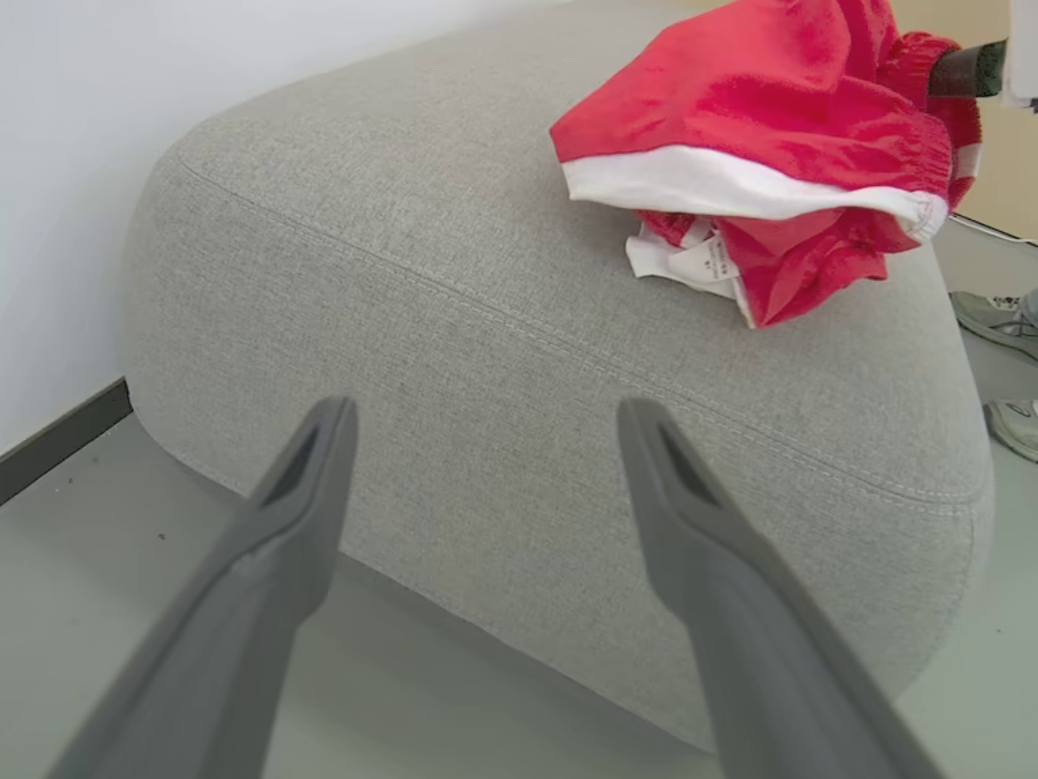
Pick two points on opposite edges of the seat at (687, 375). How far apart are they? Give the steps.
Actual size ≈ 47.1 cm
Edges: (220, 114), (988, 543)
Apparent size = √((988 − 220)² + (543 − 114)²) = 880 px
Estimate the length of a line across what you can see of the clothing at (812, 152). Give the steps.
Actual size ≈ 14.6 cm
Edges: (697, 15), (898, 253)
Apparent size = √((898 − 697)² + (253 − 15)²) = 312 px
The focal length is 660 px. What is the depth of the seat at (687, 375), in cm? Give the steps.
Distance from the camera = focal length × actual size ÷ apparent size = 660 × 47.1 ÷ 880 = 35.3 cm
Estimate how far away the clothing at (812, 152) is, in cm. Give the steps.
Distance from the camera = focal length × actual size ÷ apparent size = 660 × 14.6 ÷ 312 = 30.9 cm
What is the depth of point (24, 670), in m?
0.41
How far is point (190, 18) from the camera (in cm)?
46.2
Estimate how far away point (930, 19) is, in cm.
134.1
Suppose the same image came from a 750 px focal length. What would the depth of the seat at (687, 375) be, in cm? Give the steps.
Distance from the camera = focal length × actual size ÷ apparent size = 750 × 47.1 ÷ 880 = 40.1 cm
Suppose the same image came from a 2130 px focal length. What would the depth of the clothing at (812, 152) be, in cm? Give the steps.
Distance from the camera = focal length × actual size ÷ apparent size = 2130 × 14.6 ÷ 312 = 99.7 cm
